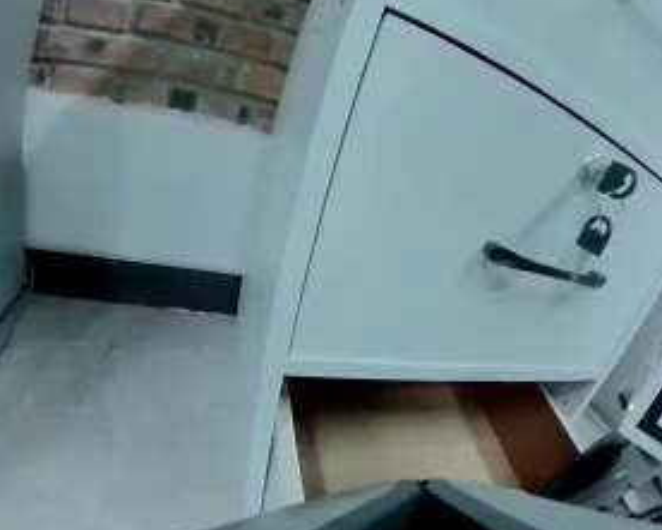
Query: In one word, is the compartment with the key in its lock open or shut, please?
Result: Shut
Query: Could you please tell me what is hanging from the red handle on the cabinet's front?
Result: The handle is black, not red.
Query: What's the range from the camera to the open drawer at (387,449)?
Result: 13.7 inches.
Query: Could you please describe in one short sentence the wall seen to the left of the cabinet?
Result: The wall has a brick pattern above a plain white section, with a dark skirting board at the bottom.
